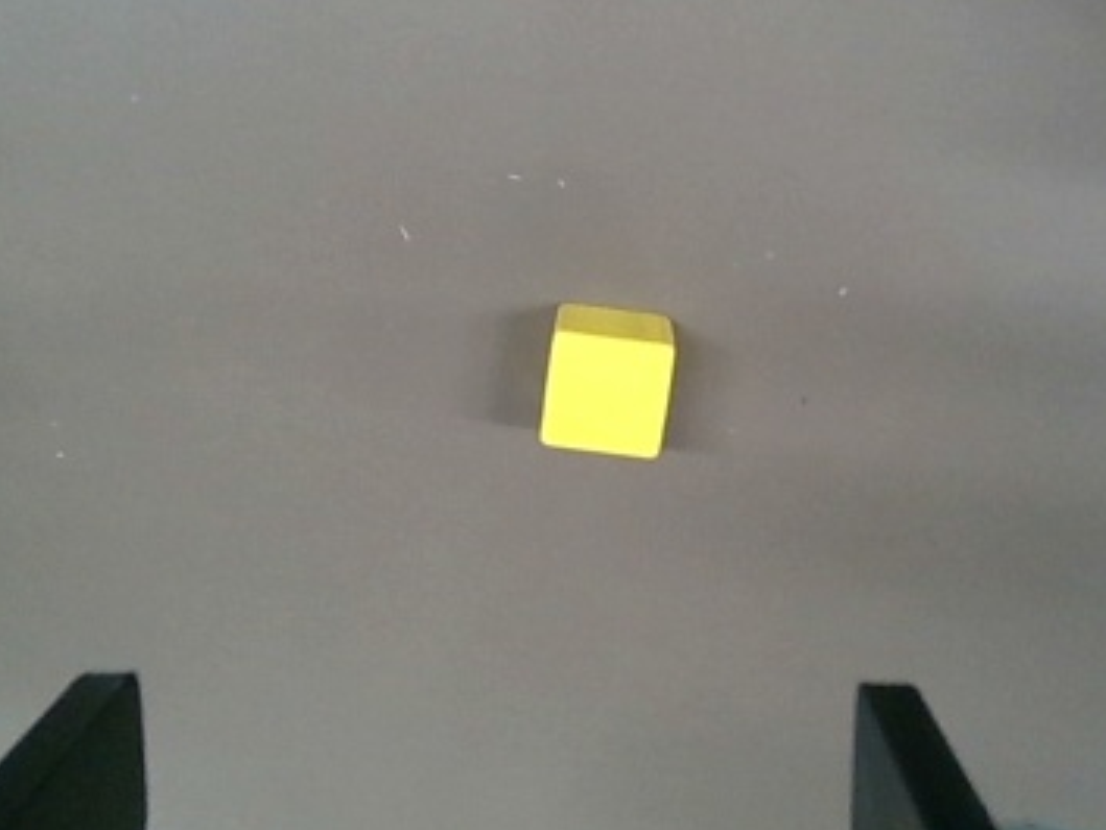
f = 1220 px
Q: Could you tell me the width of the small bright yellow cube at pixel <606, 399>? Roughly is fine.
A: around 2 inches
